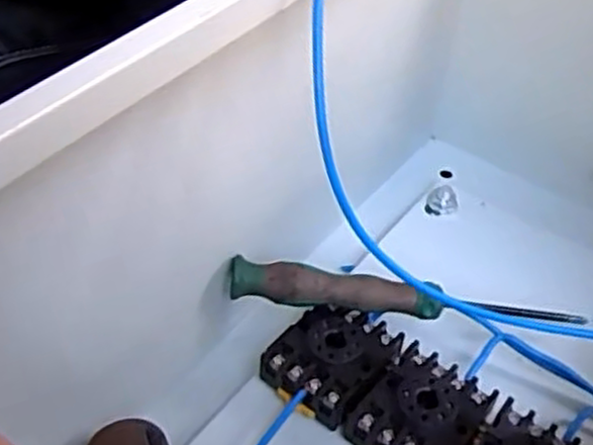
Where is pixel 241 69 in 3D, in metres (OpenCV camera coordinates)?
(-0.019, -0.054, 0.265)

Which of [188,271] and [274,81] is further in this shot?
[188,271]

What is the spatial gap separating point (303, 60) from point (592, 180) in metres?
0.216

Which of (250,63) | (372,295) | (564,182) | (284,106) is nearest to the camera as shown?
(250,63)

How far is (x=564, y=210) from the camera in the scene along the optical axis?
17.27 inches

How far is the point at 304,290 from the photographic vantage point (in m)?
0.323

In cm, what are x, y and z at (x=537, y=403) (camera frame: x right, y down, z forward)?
(10.7, 8.0, 33.7)

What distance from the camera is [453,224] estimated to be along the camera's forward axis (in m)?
0.424

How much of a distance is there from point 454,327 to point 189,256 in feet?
0.438

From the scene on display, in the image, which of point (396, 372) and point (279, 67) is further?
point (396, 372)

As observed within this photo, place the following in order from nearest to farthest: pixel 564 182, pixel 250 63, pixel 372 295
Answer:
pixel 250 63, pixel 372 295, pixel 564 182

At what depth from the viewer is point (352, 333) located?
12.83 inches

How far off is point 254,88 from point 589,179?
0.233 m

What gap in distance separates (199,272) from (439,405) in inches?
4.44

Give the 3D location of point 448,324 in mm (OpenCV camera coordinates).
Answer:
(72, 48, 358)

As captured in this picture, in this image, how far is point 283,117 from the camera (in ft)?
0.990

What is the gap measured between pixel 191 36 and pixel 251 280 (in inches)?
5.39

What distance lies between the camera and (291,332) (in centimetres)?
32.6

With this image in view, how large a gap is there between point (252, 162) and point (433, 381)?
0.117 meters

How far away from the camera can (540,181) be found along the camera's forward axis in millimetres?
438

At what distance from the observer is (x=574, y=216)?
437 mm

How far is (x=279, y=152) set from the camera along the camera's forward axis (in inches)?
12.38

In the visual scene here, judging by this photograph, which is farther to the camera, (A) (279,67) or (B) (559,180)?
(B) (559,180)
